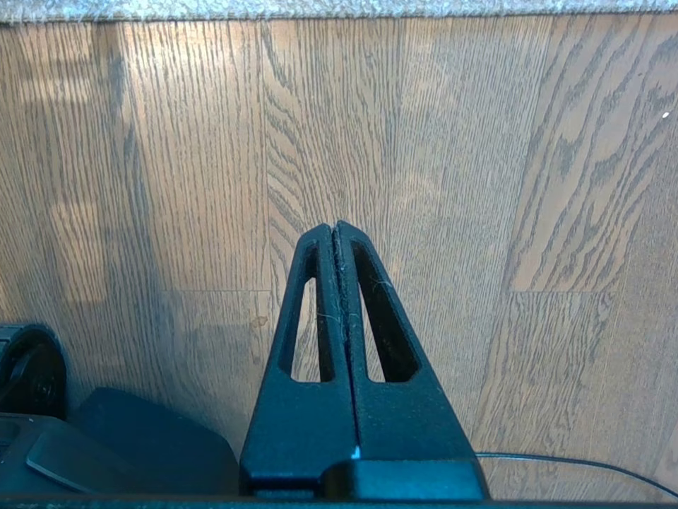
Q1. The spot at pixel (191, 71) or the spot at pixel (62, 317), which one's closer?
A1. The spot at pixel (191, 71) is closest.

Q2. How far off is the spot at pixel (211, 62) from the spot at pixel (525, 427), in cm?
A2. Roughly 54.9 centimeters in a straight line.

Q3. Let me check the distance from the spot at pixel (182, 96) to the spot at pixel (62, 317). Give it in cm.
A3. 29.6 centimeters

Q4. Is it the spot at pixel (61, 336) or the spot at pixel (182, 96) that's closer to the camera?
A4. The spot at pixel (182, 96).

